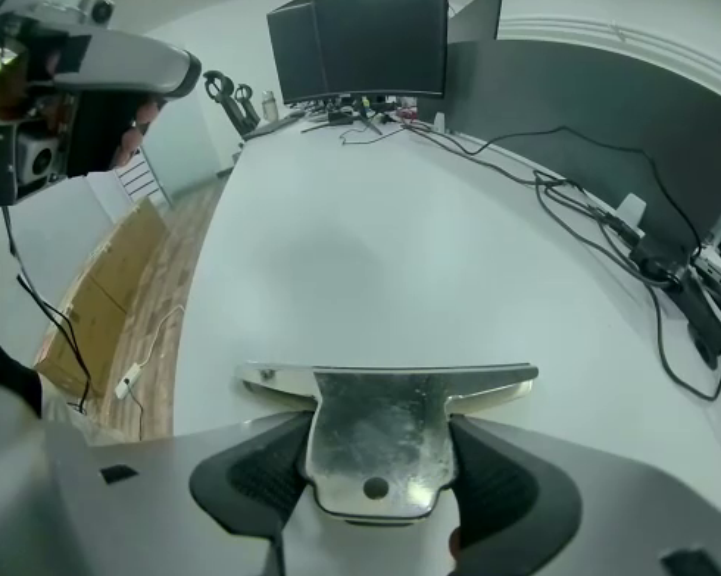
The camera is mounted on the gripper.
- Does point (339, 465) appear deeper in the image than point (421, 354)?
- Nope
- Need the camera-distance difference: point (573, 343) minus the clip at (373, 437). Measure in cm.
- ~3.9 centimetres
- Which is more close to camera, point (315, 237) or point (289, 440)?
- Point (289, 440)
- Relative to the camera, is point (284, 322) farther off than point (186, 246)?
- Nope
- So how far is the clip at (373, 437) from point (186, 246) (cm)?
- ~254.1 centimetres
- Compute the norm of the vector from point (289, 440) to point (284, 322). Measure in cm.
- ~9.6 centimetres
